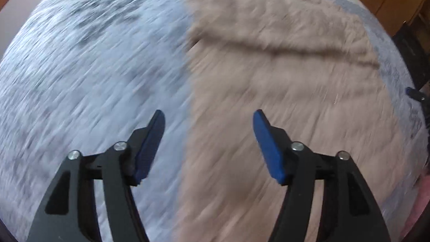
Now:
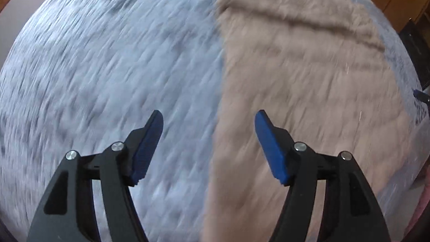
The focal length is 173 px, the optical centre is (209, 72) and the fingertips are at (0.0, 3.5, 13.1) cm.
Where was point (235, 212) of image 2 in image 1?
out of view
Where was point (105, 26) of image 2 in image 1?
[75, 60]
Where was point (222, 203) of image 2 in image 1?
out of view
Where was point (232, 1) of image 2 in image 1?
[205, 32]
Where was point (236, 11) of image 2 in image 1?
[209, 42]
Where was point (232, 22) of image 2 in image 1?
[203, 59]
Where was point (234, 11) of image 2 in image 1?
[208, 43]
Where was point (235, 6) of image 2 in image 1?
[209, 37]
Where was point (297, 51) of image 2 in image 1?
[278, 89]
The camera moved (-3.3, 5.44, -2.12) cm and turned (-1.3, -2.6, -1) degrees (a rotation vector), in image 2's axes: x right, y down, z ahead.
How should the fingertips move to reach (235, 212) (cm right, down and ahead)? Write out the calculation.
Match in image 1: out of view, so can't triangulate
Depth ≈ 13.3 cm
Right of the camera ≈ 2.8 cm
Down from the camera ≈ 14.6 cm
Offset = (right, down, depth) − fingertips = (2.8, 14.6, 13.3) − (0.0, 3.5, 13.1) = (2.8, 11.1, 0.2) cm
Would closing now pinch that exact spot? no
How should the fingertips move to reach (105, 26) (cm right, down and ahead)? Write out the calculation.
Match in image 1: (75, 60)
Lens distortion: too large to triangulate
Depth ≈ 26.1 cm
Right of the camera ≈ -18.6 cm
Down from the camera ≈ -8.3 cm
Offset = (right, down, depth) − fingertips = (-18.6, -8.3, 26.1) − (0.0, 3.5, 13.1) = (-18.6, -11.8, 13.0) cm
Would closing now pinch that exact spot? no
